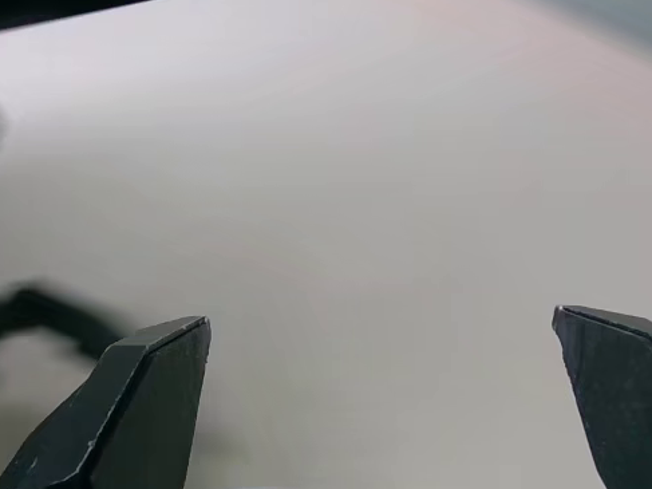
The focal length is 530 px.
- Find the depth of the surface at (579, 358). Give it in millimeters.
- 95mm.
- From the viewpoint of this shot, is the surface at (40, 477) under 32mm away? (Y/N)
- N.
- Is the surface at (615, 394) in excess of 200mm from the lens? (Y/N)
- N.
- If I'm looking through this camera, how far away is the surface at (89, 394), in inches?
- 2.7in.
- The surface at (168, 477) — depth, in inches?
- 3.0in.
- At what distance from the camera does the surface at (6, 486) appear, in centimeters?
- 5.6cm.
